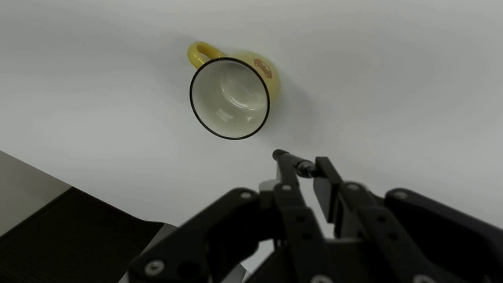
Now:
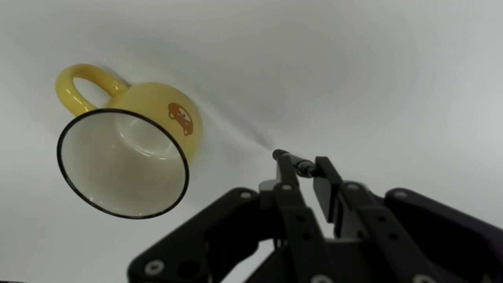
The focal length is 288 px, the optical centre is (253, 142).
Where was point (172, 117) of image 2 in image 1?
[256, 65]
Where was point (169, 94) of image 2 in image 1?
[254, 55]
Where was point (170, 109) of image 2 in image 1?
[255, 61]
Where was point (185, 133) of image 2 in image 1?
[266, 76]
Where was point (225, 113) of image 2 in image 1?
[295, 67]
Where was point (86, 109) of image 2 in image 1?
[205, 63]
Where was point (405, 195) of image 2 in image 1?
on the gripper
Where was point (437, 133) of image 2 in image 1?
[488, 55]
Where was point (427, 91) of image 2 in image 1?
[468, 17]
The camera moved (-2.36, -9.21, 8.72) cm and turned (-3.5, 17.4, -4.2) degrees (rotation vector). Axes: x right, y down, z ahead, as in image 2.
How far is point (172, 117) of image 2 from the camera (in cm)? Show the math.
Match in image 1: (256, 65)
Lens distortion: small
Corrected for the turn = (256, 65) rotated by (3.5, -17.4, 4.2) degrees = (172, 39)
Shift in y = 39 − 117 = -78 px
Pixels from centre = 39 − 142 = -103 px
Depth = (focal length × move down − pixels from centre × move ahead) / shift = (288 × (-9.21) − (-103) × 8.72) / (-78) = (-2652.48 − (-898.16)) / (-78) = -1754.32 / (-78) = 22.5 cm
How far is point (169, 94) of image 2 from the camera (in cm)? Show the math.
Match in image 1: (254, 55)
Lens distortion: small
Corrected for the turn = (254, 55) rotated by (3.5, -17.4, 4.2) degrees = (171, 28)
Shift in y = 28 − 94 = -66 px
Pixels from centre = 28 − 142 = -114 px
Depth = (focal length × move down − pixels from centre × move ahead) / shift = (288 × (-9.21) − (-114) × 8.72) / (-66) = (-2652.48 − (-994.08)) / (-66) = -1658.4 / (-66) = 25.1 cm
